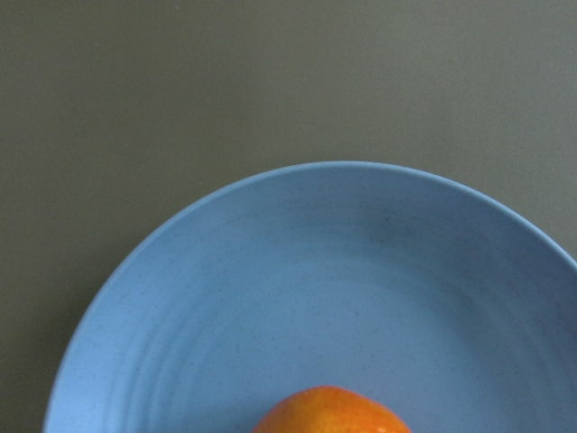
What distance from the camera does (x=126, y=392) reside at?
0.167m

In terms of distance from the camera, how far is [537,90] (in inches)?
7.84

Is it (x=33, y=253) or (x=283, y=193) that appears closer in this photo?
(x=283, y=193)

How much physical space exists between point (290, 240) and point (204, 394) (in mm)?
75

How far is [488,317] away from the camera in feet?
0.572

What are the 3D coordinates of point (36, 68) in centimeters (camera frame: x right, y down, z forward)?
(-13.4, -7.8, 22.0)

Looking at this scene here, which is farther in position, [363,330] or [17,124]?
[17,124]

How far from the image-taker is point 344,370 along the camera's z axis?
0.179 metres

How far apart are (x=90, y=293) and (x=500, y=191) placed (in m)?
0.198

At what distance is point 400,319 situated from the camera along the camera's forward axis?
0.593 feet

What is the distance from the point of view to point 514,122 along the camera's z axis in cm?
19.7

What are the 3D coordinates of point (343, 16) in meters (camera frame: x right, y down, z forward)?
(0.027, -0.101, 0.213)

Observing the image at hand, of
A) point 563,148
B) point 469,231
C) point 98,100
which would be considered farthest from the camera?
point 98,100

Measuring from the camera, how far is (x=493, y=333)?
0.570ft

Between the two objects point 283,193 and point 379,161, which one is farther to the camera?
point 379,161

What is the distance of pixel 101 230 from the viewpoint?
202mm

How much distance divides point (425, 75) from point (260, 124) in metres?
0.085

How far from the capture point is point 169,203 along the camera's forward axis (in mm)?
202

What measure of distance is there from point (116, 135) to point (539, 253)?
0.648ft

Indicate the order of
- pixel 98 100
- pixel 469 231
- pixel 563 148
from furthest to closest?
pixel 98 100 > pixel 563 148 > pixel 469 231

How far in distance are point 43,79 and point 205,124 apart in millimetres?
91

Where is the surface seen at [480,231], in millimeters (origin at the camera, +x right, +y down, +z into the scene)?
(77, 7, 167)

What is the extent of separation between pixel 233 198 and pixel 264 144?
0.047m
